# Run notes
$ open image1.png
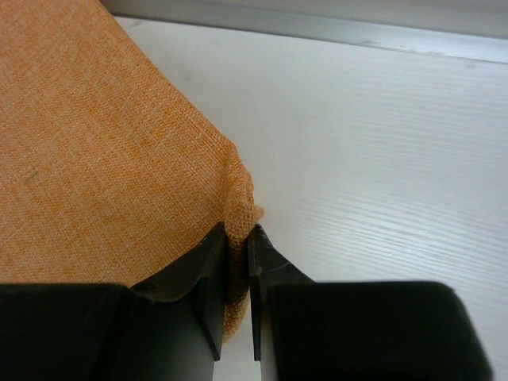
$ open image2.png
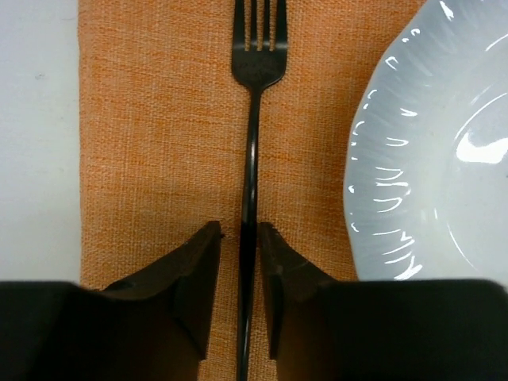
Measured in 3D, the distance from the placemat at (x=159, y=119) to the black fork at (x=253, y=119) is 1.8 inches.
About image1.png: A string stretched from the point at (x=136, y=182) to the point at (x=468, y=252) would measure 9.0 inches.
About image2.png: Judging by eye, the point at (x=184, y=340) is 3.0 inches from the camera.
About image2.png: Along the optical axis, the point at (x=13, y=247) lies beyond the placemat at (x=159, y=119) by 1.1 inches.
